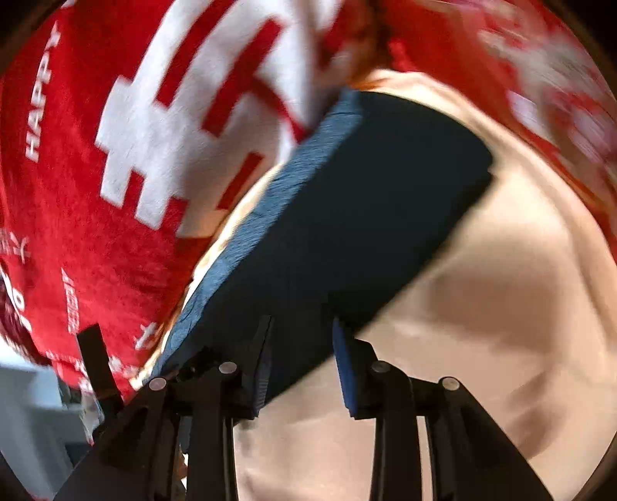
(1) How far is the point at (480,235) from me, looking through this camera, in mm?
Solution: 130 millimetres.
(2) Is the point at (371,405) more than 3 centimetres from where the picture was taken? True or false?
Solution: True.
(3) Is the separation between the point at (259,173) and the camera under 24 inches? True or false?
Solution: True.
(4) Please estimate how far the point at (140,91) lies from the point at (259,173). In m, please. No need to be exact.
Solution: 0.16 metres.
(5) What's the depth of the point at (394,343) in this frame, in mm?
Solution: 159 millimetres.
